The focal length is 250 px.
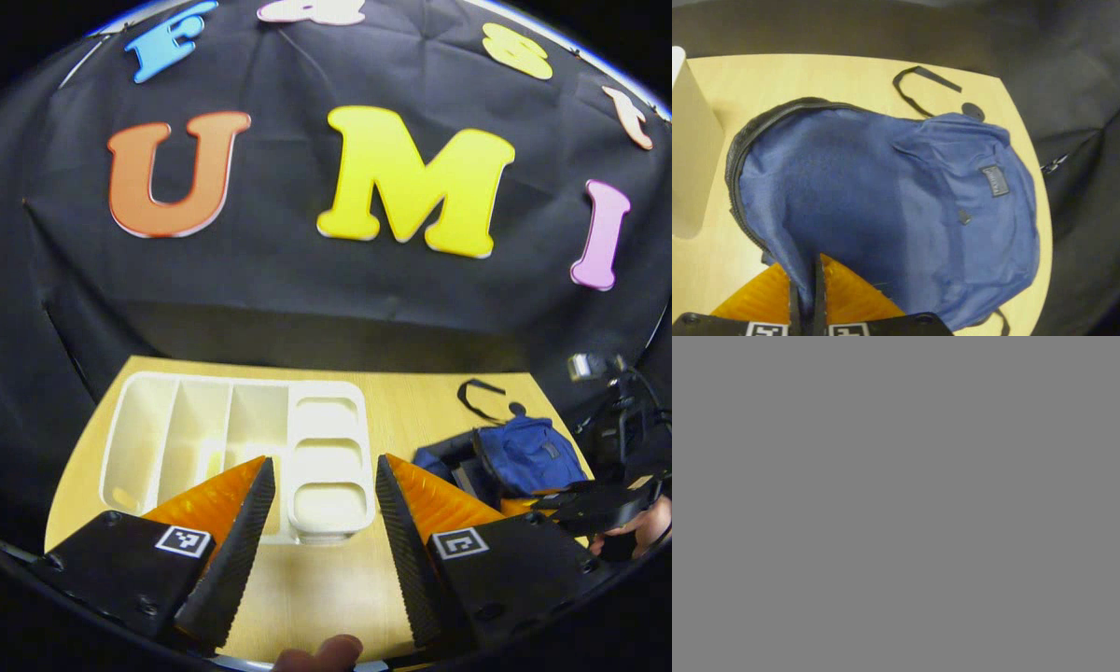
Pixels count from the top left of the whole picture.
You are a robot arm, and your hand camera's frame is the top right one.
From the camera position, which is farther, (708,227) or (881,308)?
(708,227)

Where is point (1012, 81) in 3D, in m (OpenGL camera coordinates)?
(0.337, 0.244, -0.577)

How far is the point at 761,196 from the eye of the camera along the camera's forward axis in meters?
0.12

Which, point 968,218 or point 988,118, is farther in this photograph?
point 988,118

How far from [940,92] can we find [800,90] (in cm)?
29.4

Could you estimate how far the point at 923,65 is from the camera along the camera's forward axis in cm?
53.9

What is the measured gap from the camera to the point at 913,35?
1.453 ft

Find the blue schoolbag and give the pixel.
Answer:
(899,201)

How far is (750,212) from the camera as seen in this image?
118mm

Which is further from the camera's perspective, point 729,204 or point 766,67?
point 766,67

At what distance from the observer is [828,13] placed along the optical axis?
0.37m

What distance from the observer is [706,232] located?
264mm

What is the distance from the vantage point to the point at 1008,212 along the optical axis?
0.34 m

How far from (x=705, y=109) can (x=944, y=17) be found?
463mm

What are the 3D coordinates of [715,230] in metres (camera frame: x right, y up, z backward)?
(-0.246, -0.109, -0.270)

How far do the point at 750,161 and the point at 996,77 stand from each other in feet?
2.14

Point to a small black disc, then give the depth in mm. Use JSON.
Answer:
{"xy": [971, 111], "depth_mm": 503}

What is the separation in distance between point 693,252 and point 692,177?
5.20 inches

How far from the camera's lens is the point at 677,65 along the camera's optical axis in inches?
6.69
